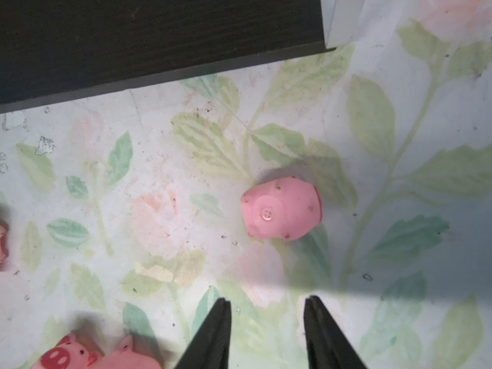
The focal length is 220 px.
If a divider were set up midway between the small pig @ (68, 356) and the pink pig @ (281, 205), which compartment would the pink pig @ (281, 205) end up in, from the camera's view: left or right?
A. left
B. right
B
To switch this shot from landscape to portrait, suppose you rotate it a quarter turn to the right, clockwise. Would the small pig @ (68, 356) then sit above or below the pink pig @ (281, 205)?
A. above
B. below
A
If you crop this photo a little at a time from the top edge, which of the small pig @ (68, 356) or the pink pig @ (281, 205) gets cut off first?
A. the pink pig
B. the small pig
A
